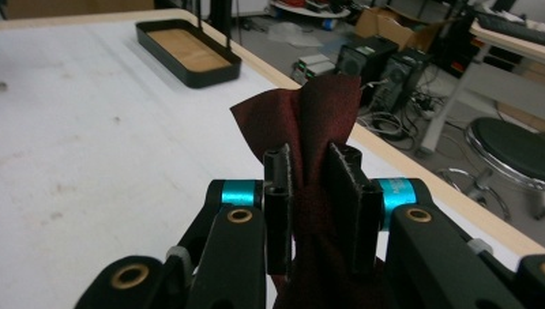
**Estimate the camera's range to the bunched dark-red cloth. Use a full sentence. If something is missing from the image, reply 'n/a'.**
Relative to the camera, the bunched dark-red cloth sits at a depth of 12.4 cm.

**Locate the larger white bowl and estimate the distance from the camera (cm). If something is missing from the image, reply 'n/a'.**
n/a

